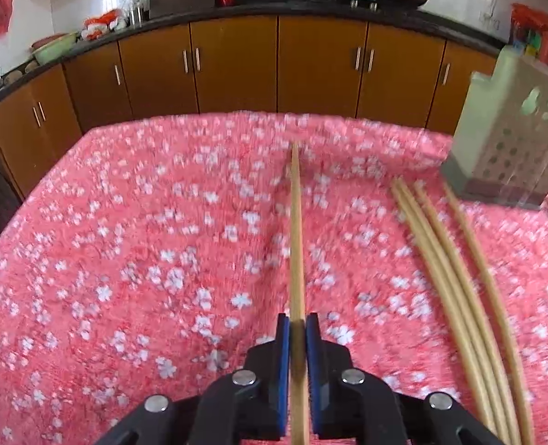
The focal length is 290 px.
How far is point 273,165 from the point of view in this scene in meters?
0.239

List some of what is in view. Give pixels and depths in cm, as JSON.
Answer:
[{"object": "held chopstick", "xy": [297, 238], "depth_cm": 15.7}, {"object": "floral tablecloth", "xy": [123, 246], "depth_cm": 17.7}, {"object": "loose chopsticks", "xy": [459, 303], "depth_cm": 13.7}]

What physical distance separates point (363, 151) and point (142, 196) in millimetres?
204

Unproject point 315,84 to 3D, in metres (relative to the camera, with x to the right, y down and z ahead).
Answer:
(0.172, -0.627, 1.163)

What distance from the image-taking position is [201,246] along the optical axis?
176 mm

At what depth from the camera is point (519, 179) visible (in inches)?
7.33

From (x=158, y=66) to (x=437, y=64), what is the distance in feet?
4.168

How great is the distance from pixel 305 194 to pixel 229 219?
6.0cm

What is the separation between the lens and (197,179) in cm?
22.8

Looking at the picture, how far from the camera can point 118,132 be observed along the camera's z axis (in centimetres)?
31.4

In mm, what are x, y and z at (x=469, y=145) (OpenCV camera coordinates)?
(163, -71, 194)

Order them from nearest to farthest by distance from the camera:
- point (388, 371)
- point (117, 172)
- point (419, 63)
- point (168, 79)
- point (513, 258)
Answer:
point (388, 371)
point (513, 258)
point (117, 172)
point (419, 63)
point (168, 79)

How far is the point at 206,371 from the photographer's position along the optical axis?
0.119m

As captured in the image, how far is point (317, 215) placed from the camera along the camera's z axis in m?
0.194

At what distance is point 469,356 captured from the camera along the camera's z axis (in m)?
0.111

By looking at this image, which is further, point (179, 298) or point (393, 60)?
point (393, 60)

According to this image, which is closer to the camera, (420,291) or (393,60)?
(420,291)

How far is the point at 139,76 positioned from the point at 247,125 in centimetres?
120.5
